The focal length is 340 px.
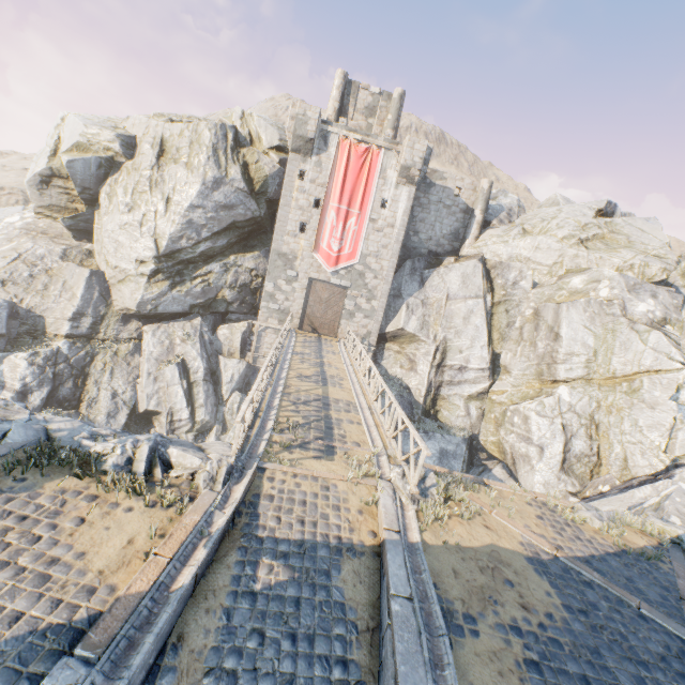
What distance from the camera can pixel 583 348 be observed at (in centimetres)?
2022

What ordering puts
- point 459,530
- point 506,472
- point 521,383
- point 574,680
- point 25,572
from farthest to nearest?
1. point 521,383
2. point 506,472
3. point 459,530
4. point 574,680
5. point 25,572

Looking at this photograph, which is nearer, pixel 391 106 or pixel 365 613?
pixel 365 613

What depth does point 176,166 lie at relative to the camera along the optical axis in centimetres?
2373

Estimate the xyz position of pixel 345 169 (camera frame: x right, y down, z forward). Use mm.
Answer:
(182, -11750, 23281)

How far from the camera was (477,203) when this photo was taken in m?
27.4

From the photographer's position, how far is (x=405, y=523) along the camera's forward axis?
285 inches

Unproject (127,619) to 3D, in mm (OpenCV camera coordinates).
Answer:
(-2624, 3383, 4188)

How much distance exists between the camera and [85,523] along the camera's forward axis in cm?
547

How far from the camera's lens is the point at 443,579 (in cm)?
609

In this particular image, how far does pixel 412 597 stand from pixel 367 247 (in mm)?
22269

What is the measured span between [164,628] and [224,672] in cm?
104

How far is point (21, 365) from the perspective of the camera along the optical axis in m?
20.4

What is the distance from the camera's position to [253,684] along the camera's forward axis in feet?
14.7

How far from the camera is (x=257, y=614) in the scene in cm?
522

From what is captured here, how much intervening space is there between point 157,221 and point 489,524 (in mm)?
25242

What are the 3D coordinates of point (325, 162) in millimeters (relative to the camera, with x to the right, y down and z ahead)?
(-1133, -12317, 23391)

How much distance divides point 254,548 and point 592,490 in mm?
18167

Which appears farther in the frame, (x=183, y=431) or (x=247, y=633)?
(x=183, y=431)

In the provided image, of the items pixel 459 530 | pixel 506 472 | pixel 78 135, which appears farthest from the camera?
pixel 78 135

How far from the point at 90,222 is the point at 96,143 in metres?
5.56

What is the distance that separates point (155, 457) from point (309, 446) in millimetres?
3707

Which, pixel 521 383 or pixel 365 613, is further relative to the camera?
pixel 521 383
